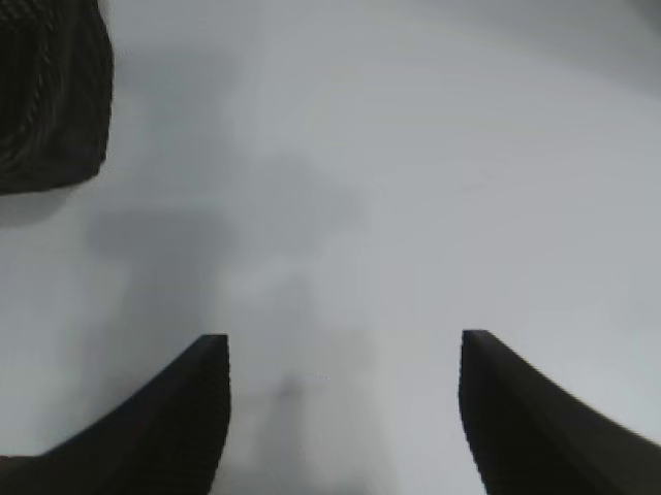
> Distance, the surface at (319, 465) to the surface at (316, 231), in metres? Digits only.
0.131
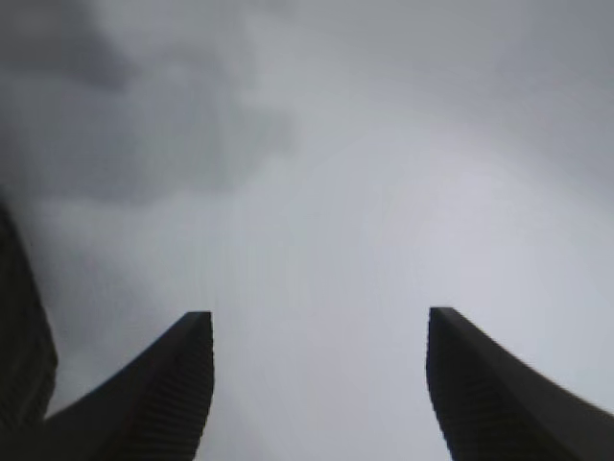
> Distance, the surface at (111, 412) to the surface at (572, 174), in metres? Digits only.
0.241
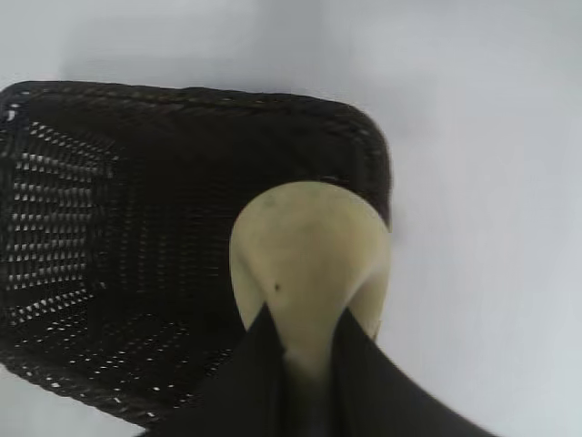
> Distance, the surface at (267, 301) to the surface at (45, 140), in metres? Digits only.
0.314
